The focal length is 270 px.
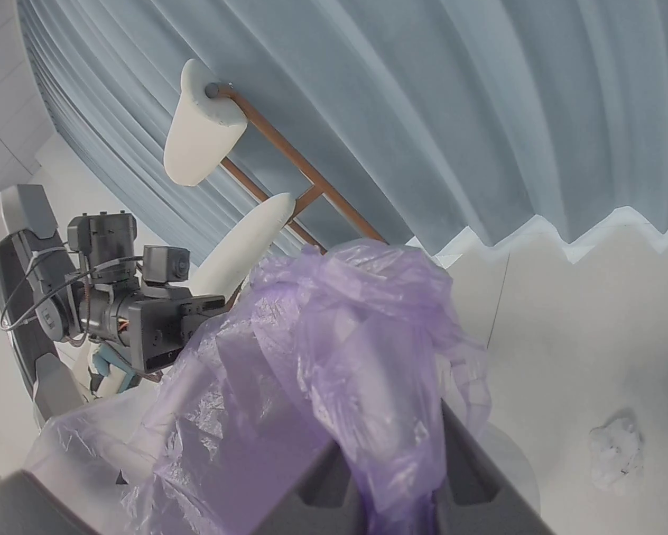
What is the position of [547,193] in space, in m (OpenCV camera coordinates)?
(0.423, -0.152, 0.431)

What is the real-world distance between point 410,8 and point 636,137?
17.71 inches

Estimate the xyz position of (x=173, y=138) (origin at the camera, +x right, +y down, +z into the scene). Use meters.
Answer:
(-0.471, -0.350, 0.703)

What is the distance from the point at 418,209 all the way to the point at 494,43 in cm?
42.8

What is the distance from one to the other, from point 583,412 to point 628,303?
21.6 cm

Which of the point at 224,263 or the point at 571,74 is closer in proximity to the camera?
the point at 571,74

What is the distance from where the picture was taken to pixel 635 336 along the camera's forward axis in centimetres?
26.9

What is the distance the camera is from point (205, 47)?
54.4 cm

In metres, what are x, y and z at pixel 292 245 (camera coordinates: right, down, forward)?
(-0.187, -0.096, 1.246)

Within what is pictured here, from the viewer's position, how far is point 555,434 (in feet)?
0.99

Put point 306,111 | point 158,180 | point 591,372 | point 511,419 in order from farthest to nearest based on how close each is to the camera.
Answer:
1. point 158,180
2. point 306,111
3. point 511,419
4. point 591,372

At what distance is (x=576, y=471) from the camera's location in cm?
24.3

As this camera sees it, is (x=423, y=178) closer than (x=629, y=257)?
No

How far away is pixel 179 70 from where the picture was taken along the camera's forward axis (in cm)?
65.9

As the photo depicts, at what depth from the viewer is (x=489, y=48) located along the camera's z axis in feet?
1.00

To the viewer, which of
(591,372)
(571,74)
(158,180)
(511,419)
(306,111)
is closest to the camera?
(571,74)

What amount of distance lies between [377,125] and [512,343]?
54.5 centimetres

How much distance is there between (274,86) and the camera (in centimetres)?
60.7

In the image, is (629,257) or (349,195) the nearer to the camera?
(629,257)

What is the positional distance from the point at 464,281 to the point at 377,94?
49.4cm

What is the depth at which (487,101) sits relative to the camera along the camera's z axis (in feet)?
1.31

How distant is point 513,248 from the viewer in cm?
58.0

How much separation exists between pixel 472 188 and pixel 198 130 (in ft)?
2.22
